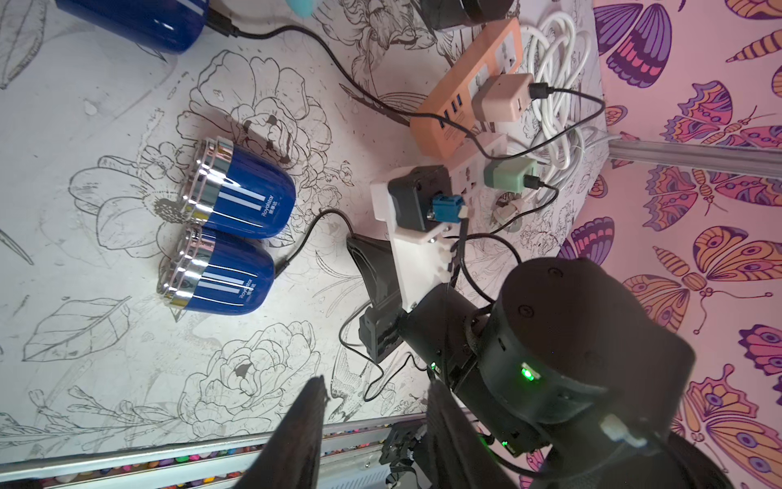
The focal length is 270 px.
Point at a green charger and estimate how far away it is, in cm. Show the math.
Position in the image: (508, 174)
Opposite edges: (510, 159), (514, 193)
Apparent size = sqrt((514 - 510)^2 + (193 - 159)^2) = 34 px
Physical size: about 4.2 cm
Distance = focal length * physical size / apparent size = 270 * 4.2 / 34 = 33.4 cm
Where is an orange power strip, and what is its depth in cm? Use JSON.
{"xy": [448, 114], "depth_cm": 27.9}
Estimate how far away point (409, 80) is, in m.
0.274
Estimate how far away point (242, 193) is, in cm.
18.4
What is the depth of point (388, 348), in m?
0.236
